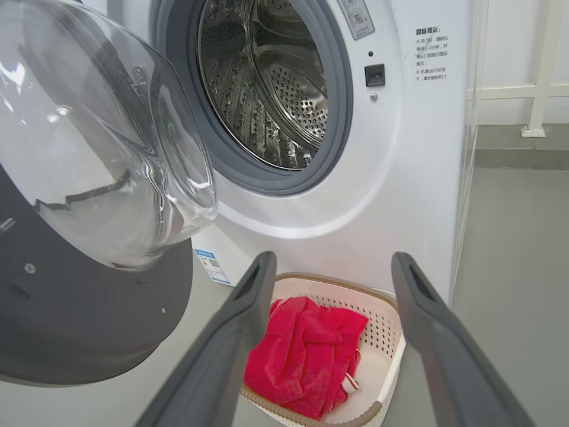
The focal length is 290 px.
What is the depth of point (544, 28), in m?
0.926
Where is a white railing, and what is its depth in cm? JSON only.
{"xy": [544, 89], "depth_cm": 98.1}
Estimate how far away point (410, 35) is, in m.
0.281
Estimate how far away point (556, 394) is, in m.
0.457
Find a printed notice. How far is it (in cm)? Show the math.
Position in the image: (431, 42)
Endpoints: (415, 54), (448, 54)
Apparent size = 448 - 415 = 33 px
Physical size ≈ 3.1 cm
Depth = focal length × physical size / apparent size = 290 × 3.1 / 33 = 27.2 cm
